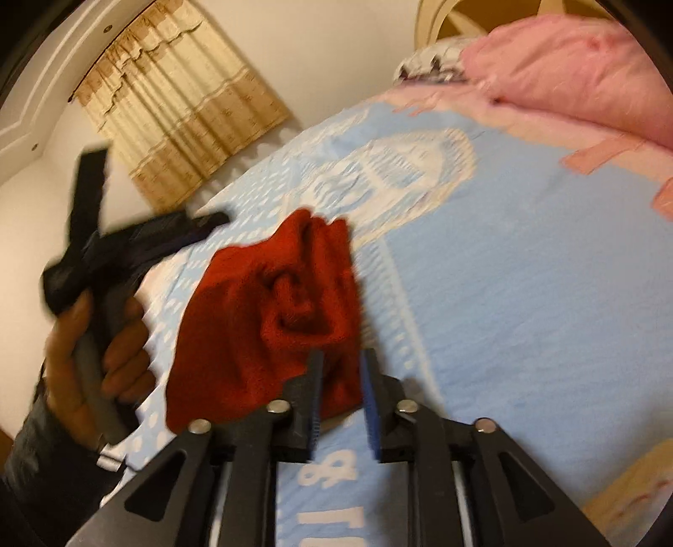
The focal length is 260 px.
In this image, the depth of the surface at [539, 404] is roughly 7.9 centimeters.
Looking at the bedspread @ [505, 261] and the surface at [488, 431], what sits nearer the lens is the surface at [488, 431].
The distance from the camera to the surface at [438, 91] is 54.1 centimeters.
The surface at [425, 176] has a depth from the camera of 28.3 centimeters.
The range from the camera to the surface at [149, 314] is 55.7 centimeters.
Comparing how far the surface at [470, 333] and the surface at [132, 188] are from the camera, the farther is the surface at [132, 188].
